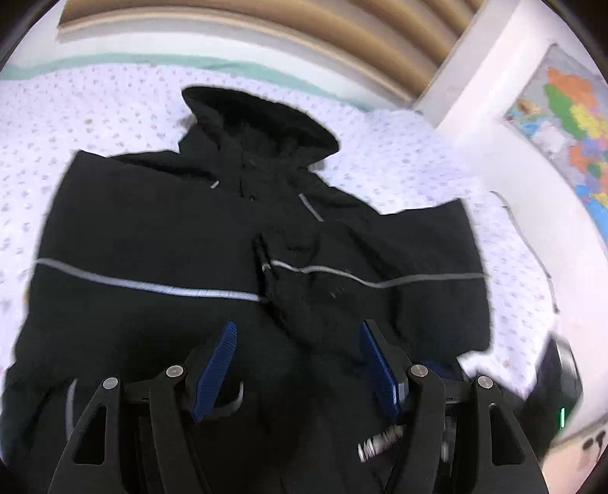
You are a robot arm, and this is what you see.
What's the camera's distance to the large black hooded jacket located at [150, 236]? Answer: Approximately 17.8 centimeters.
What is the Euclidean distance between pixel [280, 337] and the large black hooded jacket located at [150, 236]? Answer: Somewhere around 14.2 centimeters.
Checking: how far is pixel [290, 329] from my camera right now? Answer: It's roughly 17.9 centimeters from the lens.
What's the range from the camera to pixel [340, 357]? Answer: That's 17.4 centimeters.
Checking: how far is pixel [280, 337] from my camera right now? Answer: Maybe 17.6 centimeters.
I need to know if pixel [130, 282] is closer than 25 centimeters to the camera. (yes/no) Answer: Yes
